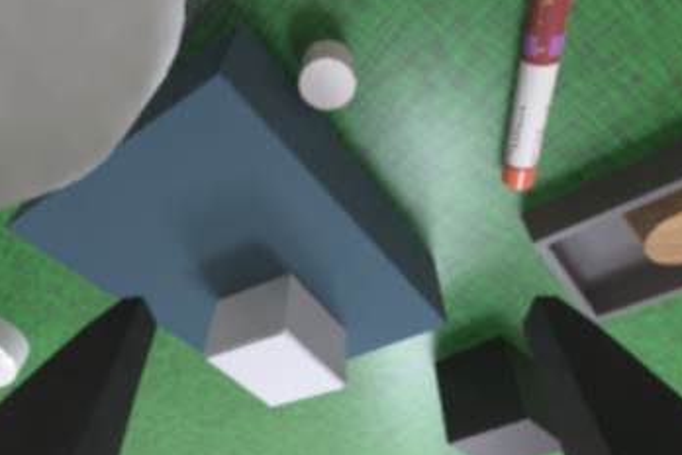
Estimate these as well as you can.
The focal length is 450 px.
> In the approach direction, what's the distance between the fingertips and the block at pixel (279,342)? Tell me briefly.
It's 3.4 cm.
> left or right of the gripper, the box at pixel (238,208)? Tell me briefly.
For the box at pixel (238,208), it's left.
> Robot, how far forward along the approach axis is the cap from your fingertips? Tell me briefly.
9.6 cm in the pointing direction.
